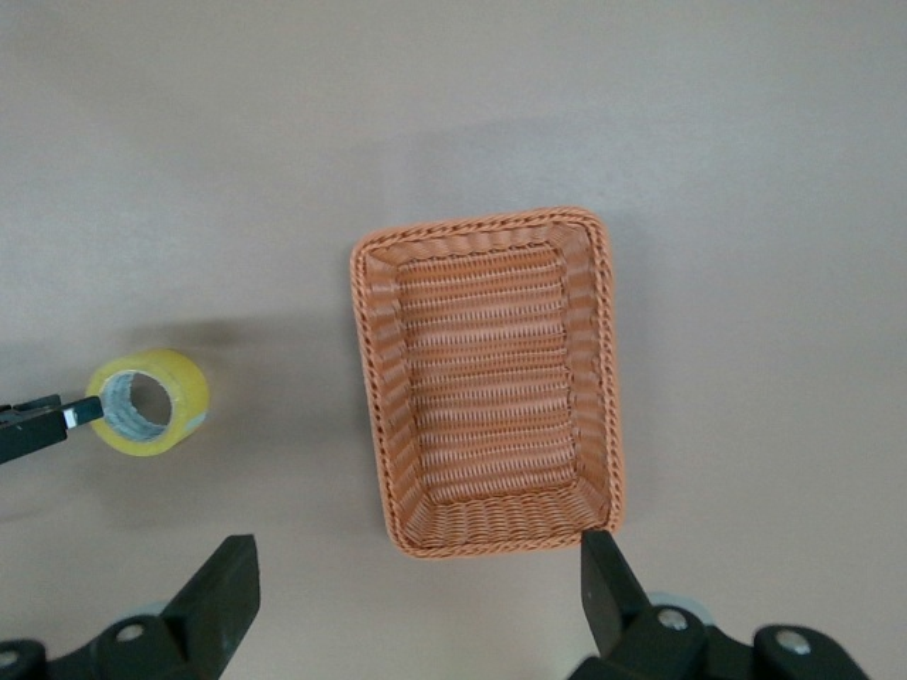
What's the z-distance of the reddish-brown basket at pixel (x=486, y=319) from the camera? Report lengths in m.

0.584 m.

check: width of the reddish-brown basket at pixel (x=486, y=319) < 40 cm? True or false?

True.

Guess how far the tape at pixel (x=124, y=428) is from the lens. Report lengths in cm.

58.9 cm.

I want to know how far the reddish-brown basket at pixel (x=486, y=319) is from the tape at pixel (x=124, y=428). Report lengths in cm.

41.0 cm.

